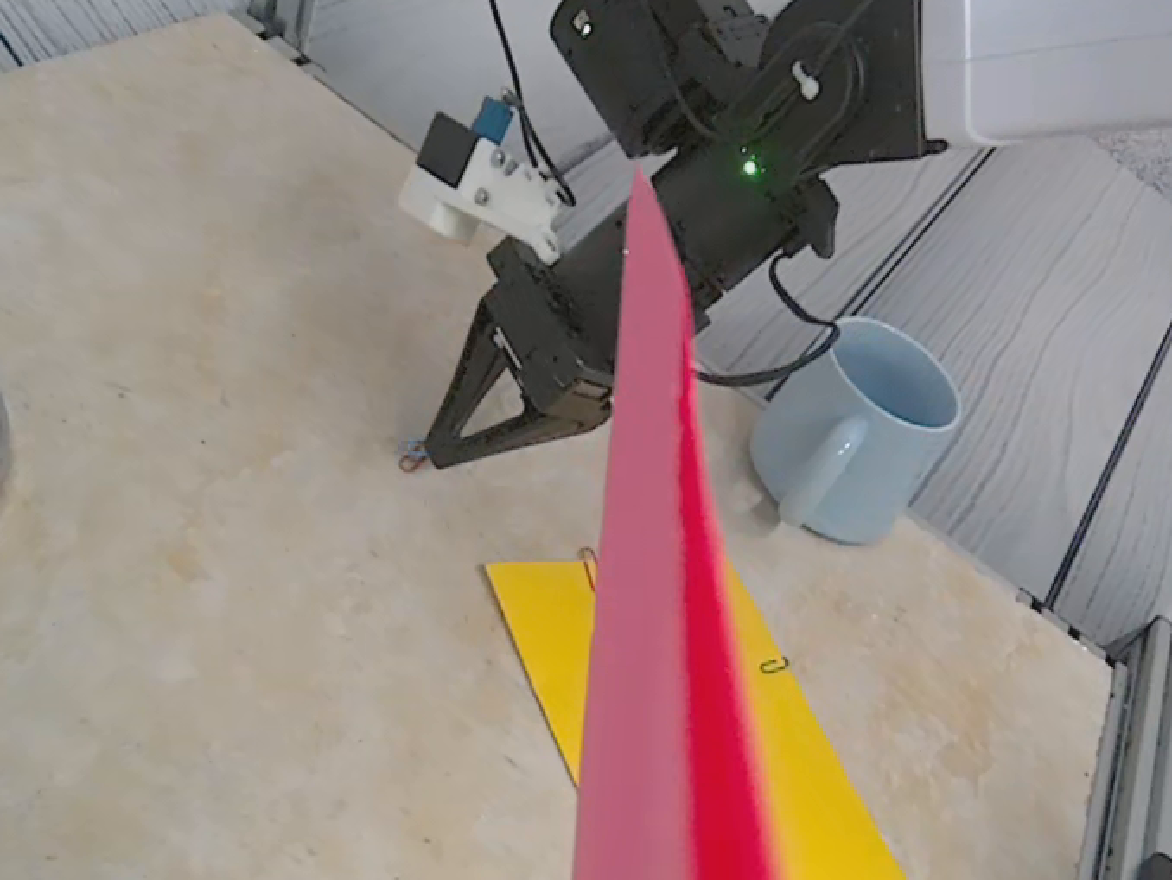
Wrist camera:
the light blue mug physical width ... 9.5 cm
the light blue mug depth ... 62.6 cm
